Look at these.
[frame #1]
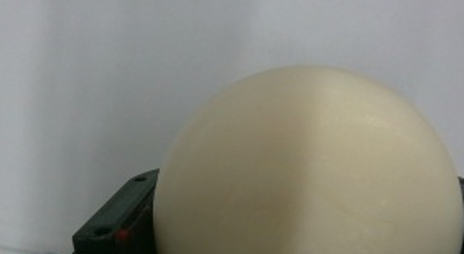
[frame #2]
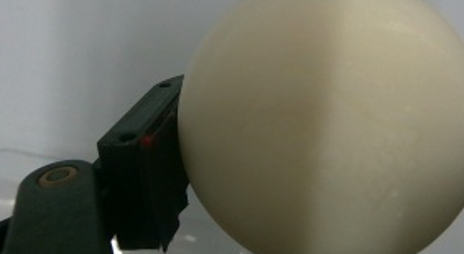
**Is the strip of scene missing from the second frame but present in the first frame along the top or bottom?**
Top

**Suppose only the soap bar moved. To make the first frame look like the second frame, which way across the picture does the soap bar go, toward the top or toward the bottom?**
Toward the top

